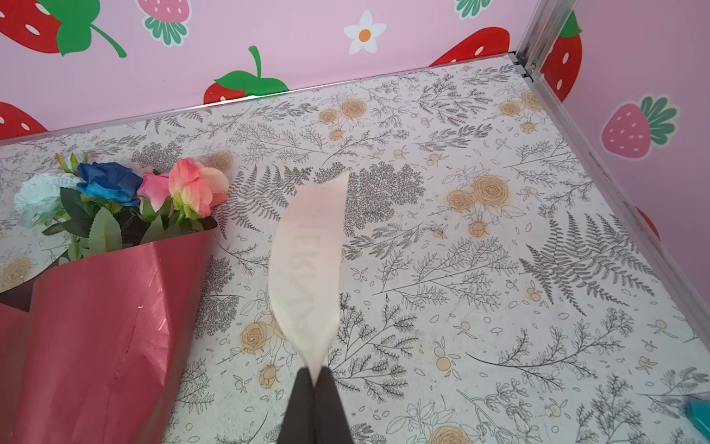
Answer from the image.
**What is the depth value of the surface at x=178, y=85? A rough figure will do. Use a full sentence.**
The surface at x=178, y=85 appears at a camera distance of 47 centimetres.

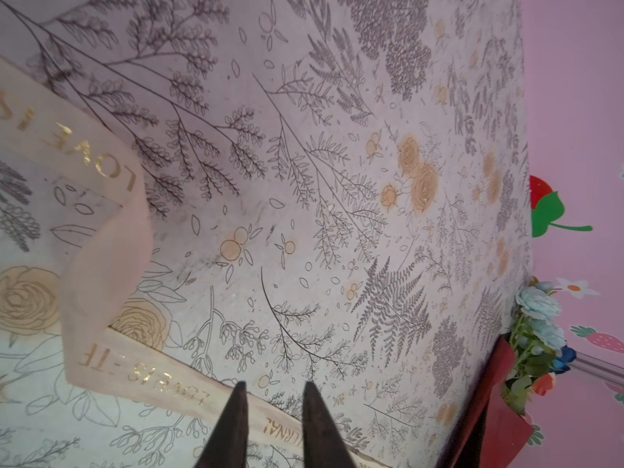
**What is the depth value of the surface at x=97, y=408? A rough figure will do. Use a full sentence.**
The surface at x=97, y=408 appears at a camera distance of 11 centimetres.

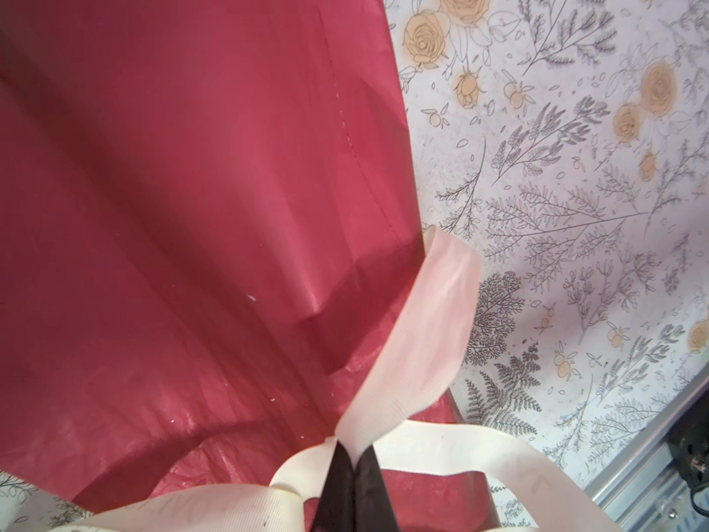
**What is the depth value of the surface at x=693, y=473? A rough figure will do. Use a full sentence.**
The surface at x=693, y=473 appears at a camera distance of 27 centimetres.

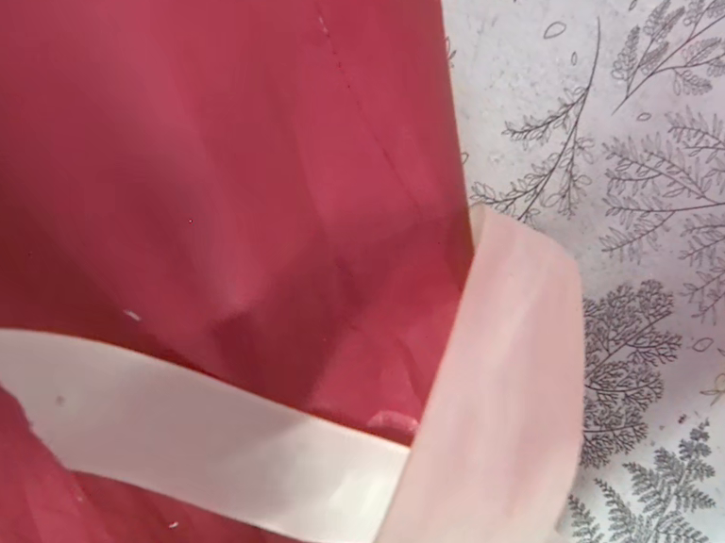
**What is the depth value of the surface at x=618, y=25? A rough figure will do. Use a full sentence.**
The surface at x=618, y=25 appears at a camera distance of 22 centimetres.

